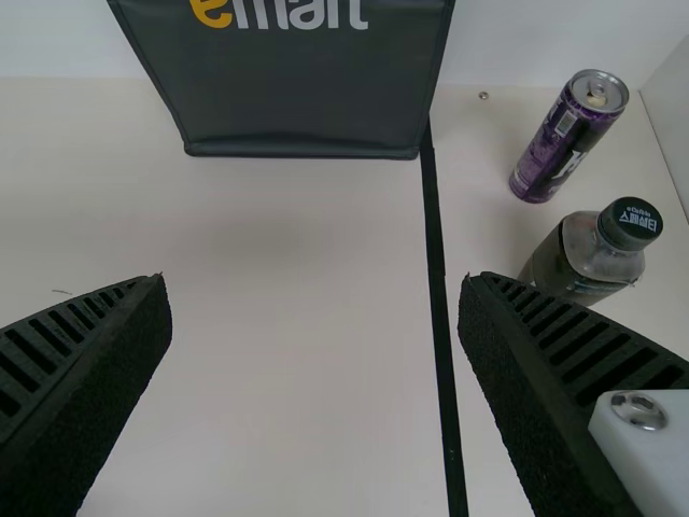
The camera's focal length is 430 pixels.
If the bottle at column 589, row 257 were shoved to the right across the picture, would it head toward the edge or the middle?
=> the edge
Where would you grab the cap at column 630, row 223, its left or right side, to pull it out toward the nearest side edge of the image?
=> right
